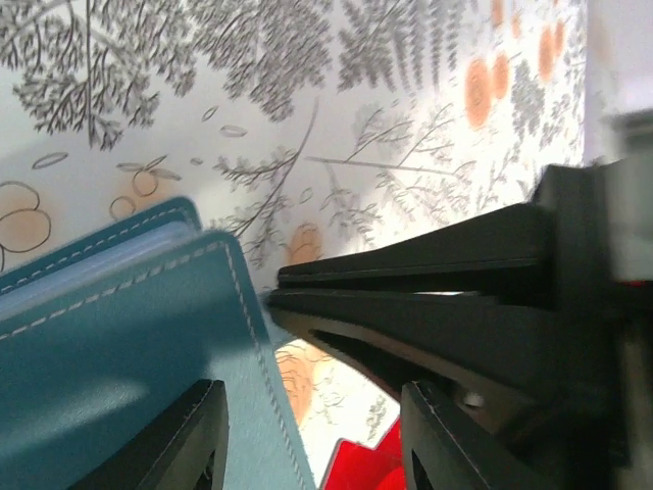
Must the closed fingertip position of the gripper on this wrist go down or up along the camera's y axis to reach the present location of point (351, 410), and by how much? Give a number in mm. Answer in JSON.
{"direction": "down", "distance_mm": 41}

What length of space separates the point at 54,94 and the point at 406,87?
0.153 metres

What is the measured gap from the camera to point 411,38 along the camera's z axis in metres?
0.203

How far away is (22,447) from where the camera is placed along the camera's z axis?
0.268ft

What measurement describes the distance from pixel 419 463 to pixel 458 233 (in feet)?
0.197

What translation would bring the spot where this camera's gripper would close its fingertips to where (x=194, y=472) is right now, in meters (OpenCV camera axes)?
(-0.021, 0.006, -0.019)

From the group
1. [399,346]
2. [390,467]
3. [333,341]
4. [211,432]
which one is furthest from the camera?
[390,467]

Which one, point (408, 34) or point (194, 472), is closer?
point (194, 472)

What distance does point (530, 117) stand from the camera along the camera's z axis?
35.1 cm

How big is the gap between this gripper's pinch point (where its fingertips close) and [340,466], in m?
0.122

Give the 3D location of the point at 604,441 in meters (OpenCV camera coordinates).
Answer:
(0.060, 0.042, 0.097)

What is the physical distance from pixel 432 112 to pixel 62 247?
0.607ft

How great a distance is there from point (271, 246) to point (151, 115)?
2.27 inches

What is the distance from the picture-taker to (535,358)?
0.313ft

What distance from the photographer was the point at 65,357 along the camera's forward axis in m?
0.084

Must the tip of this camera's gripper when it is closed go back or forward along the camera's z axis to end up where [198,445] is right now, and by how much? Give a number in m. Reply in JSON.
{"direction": "back", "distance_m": 0.018}

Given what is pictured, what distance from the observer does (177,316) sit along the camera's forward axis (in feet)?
0.322

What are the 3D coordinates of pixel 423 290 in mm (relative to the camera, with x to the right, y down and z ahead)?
(27, 13, 125)

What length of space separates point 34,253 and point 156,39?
60 millimetres

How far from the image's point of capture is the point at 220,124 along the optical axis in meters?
0.128

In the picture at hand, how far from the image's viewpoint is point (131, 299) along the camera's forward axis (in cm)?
9.0

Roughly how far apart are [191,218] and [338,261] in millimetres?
44

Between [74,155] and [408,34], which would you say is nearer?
[74,155]

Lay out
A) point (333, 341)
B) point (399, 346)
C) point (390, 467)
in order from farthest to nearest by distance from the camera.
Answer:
point (390, 467) > point (333, 341) > point (399, 346)

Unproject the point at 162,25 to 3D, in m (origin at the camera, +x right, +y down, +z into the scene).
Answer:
(-0.042, -0.056, 0.110)

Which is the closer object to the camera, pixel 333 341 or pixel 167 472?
pixel 167 472

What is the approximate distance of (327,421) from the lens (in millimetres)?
188
